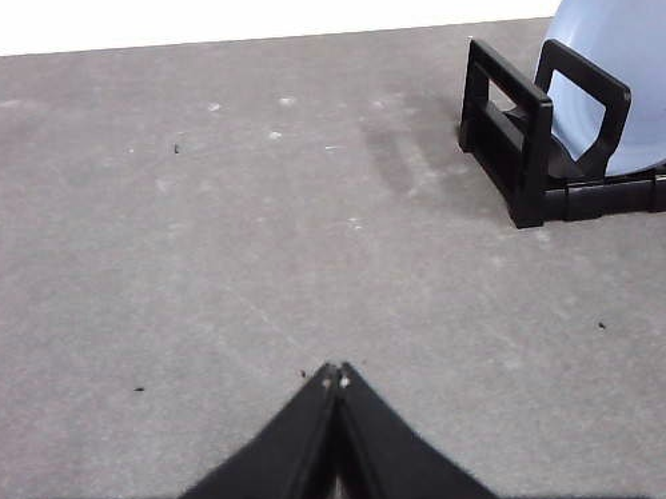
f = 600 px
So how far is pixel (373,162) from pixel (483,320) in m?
0.18 m
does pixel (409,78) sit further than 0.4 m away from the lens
Yes
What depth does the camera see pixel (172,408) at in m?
Around 0.26 m.
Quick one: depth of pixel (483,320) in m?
Close to 0.30 m.
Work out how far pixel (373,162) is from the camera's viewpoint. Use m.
0.44 m, roughly.
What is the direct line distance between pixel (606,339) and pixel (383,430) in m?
The distance is about 0.22 m.
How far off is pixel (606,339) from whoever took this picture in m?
About 0.28 m.
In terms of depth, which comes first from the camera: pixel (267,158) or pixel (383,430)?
That would be pixel (383,430).
